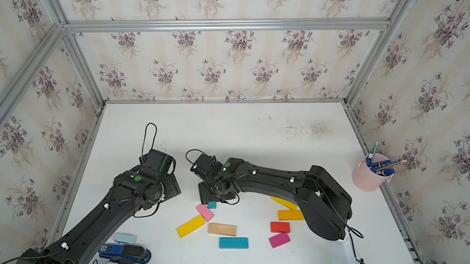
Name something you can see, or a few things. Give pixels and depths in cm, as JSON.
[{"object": "natural wood block", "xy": [217, 229], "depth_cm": 85.6}, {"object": "pink pen cup", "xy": [364, 179], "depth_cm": 89.3}, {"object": "long teal wooden block", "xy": [224, 243], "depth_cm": 82.4}, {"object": "blue stapler", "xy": [142, 255], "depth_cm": 79.9}, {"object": "magenta wooden block", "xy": [279, 239], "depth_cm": 83.5}, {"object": "red wooden block", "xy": [283, 226], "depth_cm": 85.5}]
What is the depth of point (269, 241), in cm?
83.5
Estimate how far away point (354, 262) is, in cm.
61.5
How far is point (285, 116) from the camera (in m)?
1.177
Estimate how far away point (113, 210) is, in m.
0.508
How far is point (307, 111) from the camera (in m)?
1.217
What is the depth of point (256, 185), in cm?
59.7
